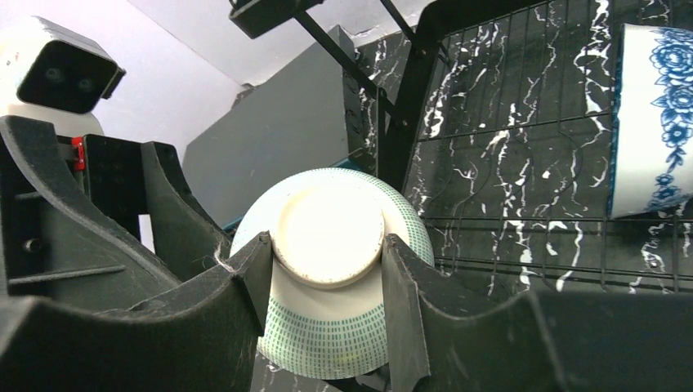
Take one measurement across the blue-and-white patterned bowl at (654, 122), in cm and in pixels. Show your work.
Actual size ≈ 9.8 cm
Opposite edges: (649, 211), (661, 27)
Size in the image = √((661 − 649)² + (211 − 27)²) = 184 px
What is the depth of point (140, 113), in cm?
72.4
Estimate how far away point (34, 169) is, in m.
0.157
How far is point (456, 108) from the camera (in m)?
0.403
